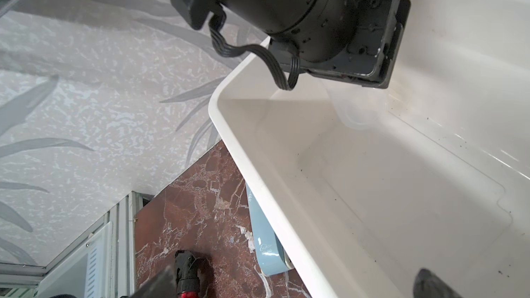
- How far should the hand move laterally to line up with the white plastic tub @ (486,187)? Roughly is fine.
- right 22 centimetres
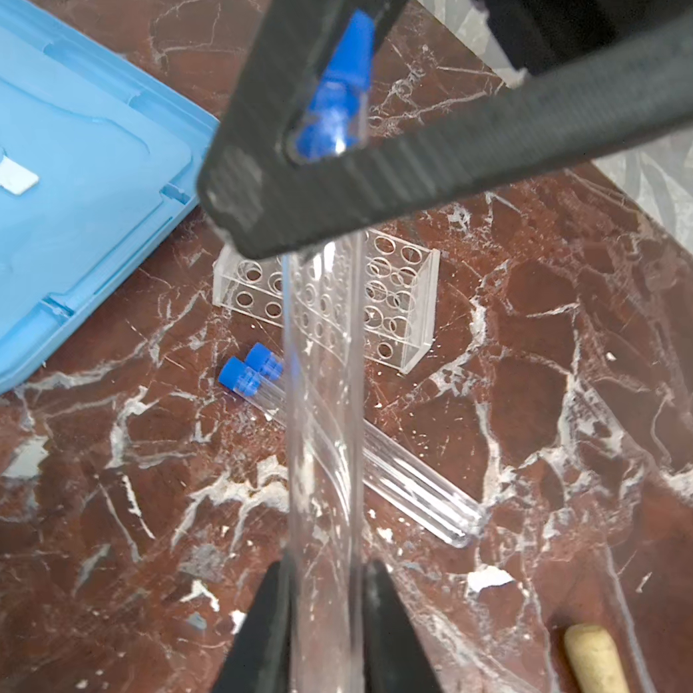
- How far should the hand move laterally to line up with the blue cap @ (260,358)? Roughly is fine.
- left 4 centimetres
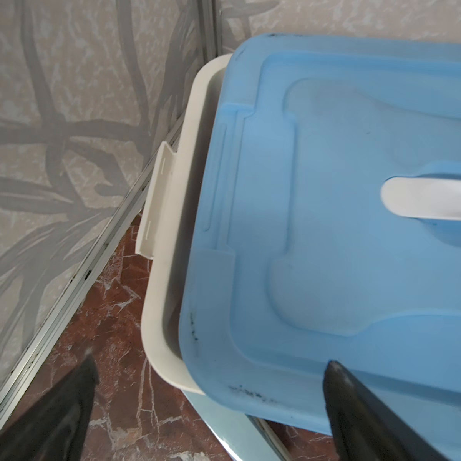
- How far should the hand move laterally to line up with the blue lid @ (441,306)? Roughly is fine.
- right 12 centimetres
